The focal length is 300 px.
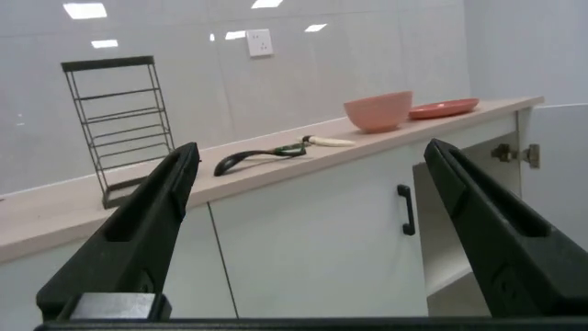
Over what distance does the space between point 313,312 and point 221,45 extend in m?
0.870

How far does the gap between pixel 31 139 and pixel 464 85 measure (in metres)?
1.803

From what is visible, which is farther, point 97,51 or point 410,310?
point 97,51

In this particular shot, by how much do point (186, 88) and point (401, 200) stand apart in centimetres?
74.7

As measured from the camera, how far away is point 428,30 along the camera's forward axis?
1.416m

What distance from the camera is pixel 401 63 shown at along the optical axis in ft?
4.463

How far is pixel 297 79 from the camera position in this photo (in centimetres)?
114.1

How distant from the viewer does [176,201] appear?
106 millimetres

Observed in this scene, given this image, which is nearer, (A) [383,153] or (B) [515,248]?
(B) [515,248]

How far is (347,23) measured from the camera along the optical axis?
122.3 cm

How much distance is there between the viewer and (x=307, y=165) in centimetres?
50.1

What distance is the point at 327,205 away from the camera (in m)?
0.537

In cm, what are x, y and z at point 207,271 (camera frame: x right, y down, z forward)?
(-13.0, 15.8, 45.7)

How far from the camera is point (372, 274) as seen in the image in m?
0.598

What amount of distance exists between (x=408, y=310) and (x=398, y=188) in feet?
0.907

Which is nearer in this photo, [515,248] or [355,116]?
[515,248]

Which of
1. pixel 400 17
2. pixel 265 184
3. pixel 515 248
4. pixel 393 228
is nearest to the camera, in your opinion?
pixel 515 248

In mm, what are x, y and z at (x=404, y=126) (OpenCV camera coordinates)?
(256, -96, 682)

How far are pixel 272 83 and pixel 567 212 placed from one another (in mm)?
929

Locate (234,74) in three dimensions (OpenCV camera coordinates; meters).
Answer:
(-0.199, -0.326, 1.038)

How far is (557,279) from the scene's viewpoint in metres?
0.067

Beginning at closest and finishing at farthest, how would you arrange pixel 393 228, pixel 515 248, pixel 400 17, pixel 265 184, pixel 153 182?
pixel 515 248 < pixel 153 182 < pixel 265 184 < pixel 393 228 < pixel 400 17

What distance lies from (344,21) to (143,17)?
744 mm
